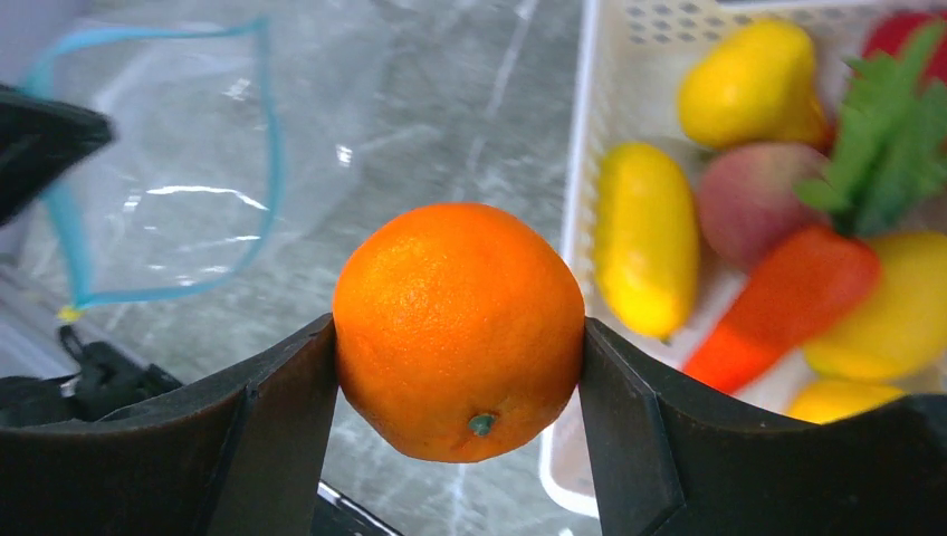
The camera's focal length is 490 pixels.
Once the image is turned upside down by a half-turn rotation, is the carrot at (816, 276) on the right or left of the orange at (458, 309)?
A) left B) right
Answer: A)
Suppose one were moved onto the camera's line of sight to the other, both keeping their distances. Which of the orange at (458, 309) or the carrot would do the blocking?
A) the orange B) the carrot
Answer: A)
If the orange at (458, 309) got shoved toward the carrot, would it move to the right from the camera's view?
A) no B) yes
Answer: B)
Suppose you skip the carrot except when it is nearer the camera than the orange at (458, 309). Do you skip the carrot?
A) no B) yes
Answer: B)
